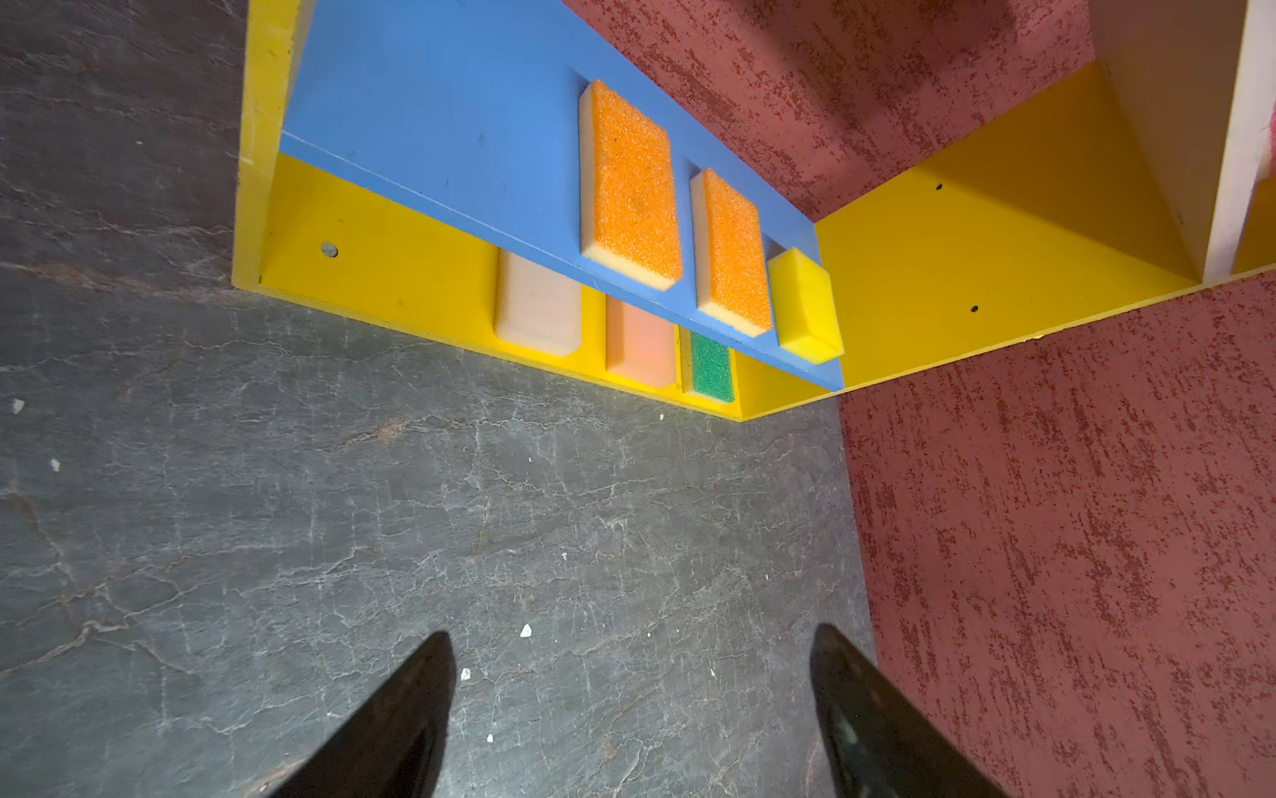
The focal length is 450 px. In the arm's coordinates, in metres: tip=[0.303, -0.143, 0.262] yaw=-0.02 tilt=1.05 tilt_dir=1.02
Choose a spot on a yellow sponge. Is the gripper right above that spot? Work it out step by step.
Yellow sponge: pixel (808, 330)
Where the gripper would land: (348, 616)
Error right in the picture ≈ 0.274 m
Error up in the picture ≈ 0.207 m
Picture right, in the arm's axes = (cos(yaw), sin(yaw)) = (cos(-0.02), sin(-0.02)) = (1.000, -0.020)
Picture up, in the arm's axes = (-sin(yaw), cos(yaw)) = (0.020, 1.000)
Move = error right · picture right + error up · picture up = 0.274 · (1.000, -0.020) + 0.207 · (0.020, 1.000) = (0.278, 0.202) m
Goal = tip + move = (0.303, -0.143) + (0.278, 0.202) = (0.581, 0.059) m
Length of the move = √(0.278² + 0.202²) = 0.344 m
Lined up (within 0.02 m)? 0.344 ≥ 0.02, so no
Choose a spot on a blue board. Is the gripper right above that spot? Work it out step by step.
Blue board: pixel (436, 92)
Where the gripper would land: (348, 616)
Error right in the picture ≈ -0.038 m, after correcting for the viewing angle (in raw pixels, the point is right of the landing spot)
Error up in the picture ≈ 0.234 m
Picture right, in the arm's axes = (cos(yaw), sin(yaw)) = (cos(-0.02), sin(-0.02)) = (1.000, -0.020)
Picture up, in the arm's axes = (-sin(yaw), cos(yaw)) = (0.020, 1.000)
Move = error right · picture right + error up · picture up = -0.038 · (1.000, -0.020) + 0.234 · (0.020, 1.000) = (-0.033, 0.235) m
Goal = tip + move = (0.303, -0.143) + (-0.033, 0.235) = (0.270, 0.092) m
Length of the move = √((-0.033)² + 0.235²) = 0.237 m
Lined up (within 0.02 m)? 0.237 ≥ 0.02, so no
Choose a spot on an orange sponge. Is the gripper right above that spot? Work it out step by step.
Orange sponge: pixel (733, 294)
Where the gripper would land: (348, 616)
Error right in the picture ≈ 0.180 m
Error up in the picture ≈ 0.205 m
Picture right, in the arm's axes = (cos(yaw), sin(yaw)) = (cos(-0.02), sin(-0.02)) = (1.000, -0.020)
Picture up, in the arm's axes = (-sin(yaw), cos(yaw)) = (0.020, 1.000)
Move = error right · picture right + error up · picture up = 0.180 · (1.000, -0.020) + 0.205 · (0.020, 1.000) = (0.184, 0.201) m
Goal = tip + move = (0.303, -0.143) + (0.184, 0.201) = (0.487, 0.058) m
Length of the move = √(0.184² + 0.201²) = 0.273 m
Lined up (within 0.02 m)? 0.273 ≥ 0.02, so no
